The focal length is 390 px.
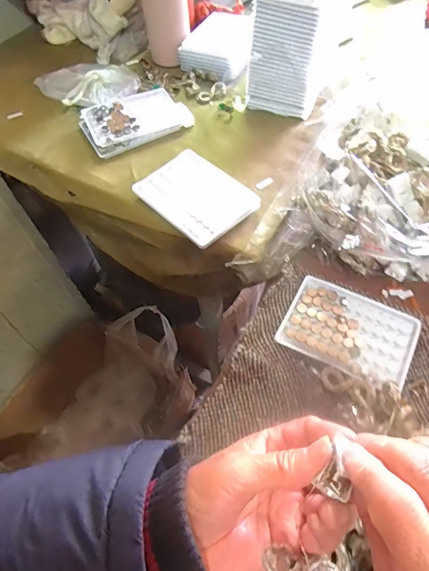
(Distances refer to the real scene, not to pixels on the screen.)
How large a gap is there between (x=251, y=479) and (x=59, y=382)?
0.88 m

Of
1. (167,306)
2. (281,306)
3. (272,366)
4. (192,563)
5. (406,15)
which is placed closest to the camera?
(192,563)

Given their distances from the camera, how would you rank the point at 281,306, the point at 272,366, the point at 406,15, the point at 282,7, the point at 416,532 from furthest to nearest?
the point at 406,15 > the point at 282,7 > the point at 281,306 > the point at 272,366 > the point at 416,532

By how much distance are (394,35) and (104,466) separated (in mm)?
822

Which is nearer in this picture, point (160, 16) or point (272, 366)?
point (272, 366)

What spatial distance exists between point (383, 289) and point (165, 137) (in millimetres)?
361

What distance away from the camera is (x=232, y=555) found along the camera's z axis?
0.21m

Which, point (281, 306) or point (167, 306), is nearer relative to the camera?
point (281, 306)

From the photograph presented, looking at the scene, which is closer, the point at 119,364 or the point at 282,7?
the point at 282,7

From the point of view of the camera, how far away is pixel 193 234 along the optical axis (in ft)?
1.43

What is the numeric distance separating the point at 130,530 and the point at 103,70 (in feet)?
2.19

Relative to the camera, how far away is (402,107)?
0.57 m

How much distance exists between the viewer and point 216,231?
438 millimetres

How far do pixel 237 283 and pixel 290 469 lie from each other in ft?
1.18

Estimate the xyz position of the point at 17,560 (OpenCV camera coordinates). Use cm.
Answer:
(-10.7, 14.9, 20.9)

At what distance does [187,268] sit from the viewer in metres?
0.53

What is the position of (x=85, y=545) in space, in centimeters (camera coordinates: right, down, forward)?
(-6.8, 13.7, 20.3)

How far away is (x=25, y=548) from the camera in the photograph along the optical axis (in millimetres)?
212

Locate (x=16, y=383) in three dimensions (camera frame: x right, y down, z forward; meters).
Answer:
(-0.437, 0.216, 0.855)

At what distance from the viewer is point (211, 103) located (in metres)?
0.61

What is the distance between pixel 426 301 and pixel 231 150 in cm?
31.6

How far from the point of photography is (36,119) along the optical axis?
61.4cm

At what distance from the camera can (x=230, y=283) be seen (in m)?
0.55
